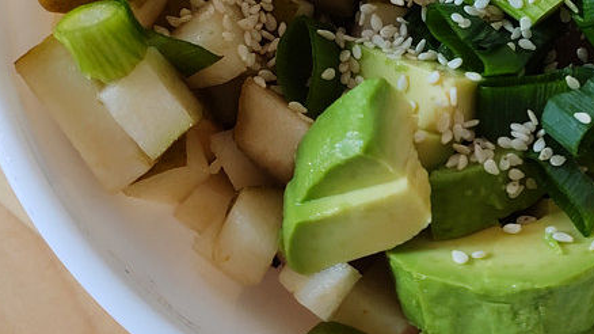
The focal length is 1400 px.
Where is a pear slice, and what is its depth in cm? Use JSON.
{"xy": [82, 114], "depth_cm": 23.9}
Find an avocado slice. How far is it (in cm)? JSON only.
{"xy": [514, 280], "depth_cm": 22.4}
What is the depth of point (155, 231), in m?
0.250
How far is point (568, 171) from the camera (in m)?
0.241
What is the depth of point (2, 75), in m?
0.238
